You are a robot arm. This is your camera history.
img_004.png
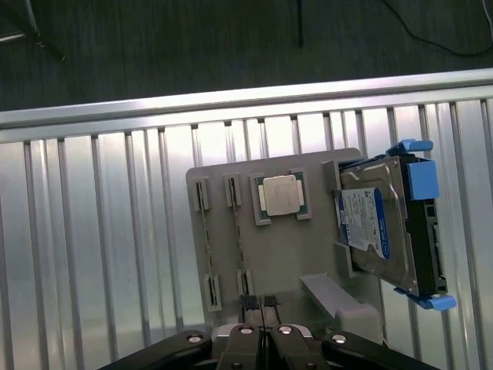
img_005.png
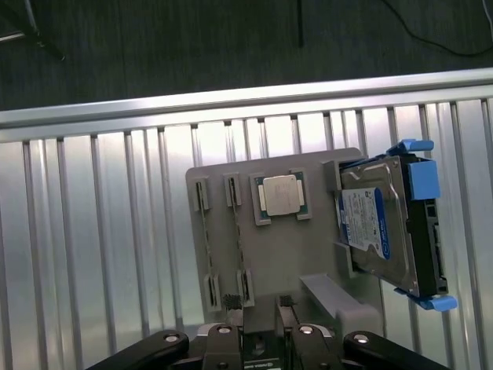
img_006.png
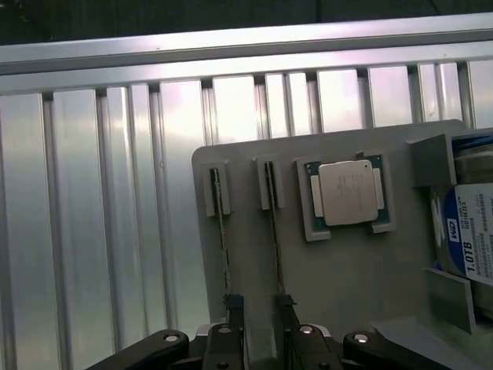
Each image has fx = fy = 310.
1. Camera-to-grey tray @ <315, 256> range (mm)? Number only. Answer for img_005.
358
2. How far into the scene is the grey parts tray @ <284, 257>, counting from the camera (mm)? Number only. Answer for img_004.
357
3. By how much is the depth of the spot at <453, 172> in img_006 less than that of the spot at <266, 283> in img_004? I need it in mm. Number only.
163
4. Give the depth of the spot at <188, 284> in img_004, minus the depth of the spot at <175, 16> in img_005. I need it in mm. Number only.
-874
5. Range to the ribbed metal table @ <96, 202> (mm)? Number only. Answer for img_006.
227
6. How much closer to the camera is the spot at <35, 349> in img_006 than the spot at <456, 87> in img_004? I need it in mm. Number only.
169
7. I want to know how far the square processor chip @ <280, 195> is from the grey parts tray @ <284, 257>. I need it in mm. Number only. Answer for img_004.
74
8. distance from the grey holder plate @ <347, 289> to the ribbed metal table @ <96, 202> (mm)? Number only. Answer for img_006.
194
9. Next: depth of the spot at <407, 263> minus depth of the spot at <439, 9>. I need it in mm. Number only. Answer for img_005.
-1081
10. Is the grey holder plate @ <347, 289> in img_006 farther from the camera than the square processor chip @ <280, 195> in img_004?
No.
